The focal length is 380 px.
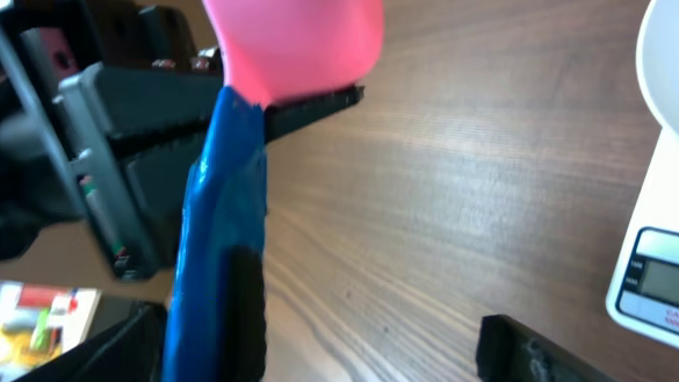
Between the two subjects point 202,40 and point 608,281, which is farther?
point 202,40

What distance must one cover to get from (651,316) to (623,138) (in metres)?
0.122

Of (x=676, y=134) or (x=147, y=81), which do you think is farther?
(x=676, y=134)

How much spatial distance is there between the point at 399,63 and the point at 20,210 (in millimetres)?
409

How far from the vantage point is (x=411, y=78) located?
44.0cm

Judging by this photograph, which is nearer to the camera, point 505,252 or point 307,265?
point 505,252

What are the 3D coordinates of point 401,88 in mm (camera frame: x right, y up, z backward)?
(72, 120, -447)

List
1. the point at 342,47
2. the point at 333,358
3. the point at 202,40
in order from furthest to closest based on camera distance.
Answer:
the point at 202,40 → the point at 333,358 → the point at 342,47

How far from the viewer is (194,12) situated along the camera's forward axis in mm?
694

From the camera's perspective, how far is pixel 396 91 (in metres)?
0.451

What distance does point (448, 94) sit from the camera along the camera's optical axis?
0.395 metres

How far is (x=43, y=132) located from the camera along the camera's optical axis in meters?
0.118

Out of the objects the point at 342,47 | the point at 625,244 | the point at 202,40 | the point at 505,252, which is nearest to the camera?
the point at 342,47

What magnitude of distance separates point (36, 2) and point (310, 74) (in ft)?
0.298

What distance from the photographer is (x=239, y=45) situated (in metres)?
0.097

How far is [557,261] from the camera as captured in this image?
28.2cm

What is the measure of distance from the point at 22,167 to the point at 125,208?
0.051m

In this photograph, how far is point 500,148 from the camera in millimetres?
337

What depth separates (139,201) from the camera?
121 mm

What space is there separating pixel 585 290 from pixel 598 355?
0.041m

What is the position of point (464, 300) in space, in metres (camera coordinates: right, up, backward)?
(0.106, -0.093, -0.323)

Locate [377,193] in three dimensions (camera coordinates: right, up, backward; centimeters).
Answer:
(4.3, -0.3, -42.8)

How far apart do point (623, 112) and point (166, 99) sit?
307 mm
